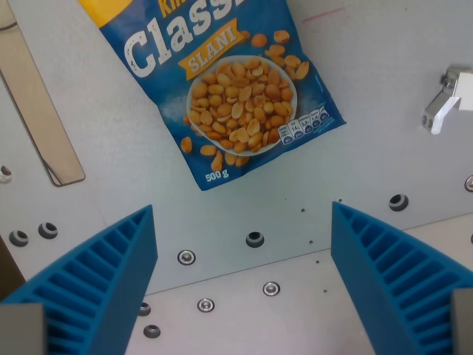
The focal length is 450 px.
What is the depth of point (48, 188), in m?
0.415
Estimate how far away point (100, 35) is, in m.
0.360
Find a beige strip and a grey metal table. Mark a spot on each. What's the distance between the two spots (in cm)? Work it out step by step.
Beige strip: at (37, 103), depth ≈ 38.2 cm
Grey metal table: at (355, 171), depth ≈ 41.6 cm
Gap across the image ≈ 28.3 cm
Depth gap = 41.6 − 38.2 = 3.4 cm
Straight-line distance = √(gap across the image² + depth gap²) = √(28.3² + 3.4²) = 28.5 cm
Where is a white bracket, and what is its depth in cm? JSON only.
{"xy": [449, 100], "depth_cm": 37.6}
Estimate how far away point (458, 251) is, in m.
0.456
